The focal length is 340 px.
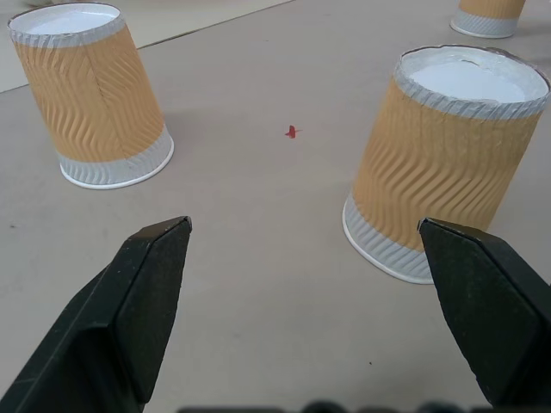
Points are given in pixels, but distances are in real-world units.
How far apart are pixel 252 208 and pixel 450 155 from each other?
101 millimetres

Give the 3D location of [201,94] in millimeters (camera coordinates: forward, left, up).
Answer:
(282, 62, 95)

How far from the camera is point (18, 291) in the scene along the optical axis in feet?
0.497

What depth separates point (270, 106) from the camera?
267mm

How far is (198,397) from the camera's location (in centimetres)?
11.9

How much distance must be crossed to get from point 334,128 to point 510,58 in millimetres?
119

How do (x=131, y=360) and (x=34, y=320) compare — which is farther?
(x=34, y=320)

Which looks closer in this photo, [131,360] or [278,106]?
[131,360]

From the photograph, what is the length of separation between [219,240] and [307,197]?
56 mm

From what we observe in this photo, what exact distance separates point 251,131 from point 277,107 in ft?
0.123

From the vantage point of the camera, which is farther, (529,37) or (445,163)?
(529,37)

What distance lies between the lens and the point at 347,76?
303mm

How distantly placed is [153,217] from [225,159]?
0.201 feet

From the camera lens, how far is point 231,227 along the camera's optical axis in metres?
0.179

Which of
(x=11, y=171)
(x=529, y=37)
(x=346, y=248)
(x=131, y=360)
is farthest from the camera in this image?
(x=529, y=37)

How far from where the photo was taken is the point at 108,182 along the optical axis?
7.91 inches

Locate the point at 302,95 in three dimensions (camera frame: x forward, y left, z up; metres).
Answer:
(0.280, -0.022, 0.094)

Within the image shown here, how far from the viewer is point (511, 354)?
6.4cm

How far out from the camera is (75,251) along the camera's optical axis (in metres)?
0.167

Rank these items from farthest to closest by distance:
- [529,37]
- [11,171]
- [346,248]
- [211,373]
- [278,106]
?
[529,37] > [278,106] > [11,171] > [346,248] > [211,373]

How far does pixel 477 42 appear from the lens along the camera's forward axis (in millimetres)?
366

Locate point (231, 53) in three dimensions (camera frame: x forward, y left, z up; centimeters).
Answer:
(34.1, 4.5, 15.7)

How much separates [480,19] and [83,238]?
44.6cm
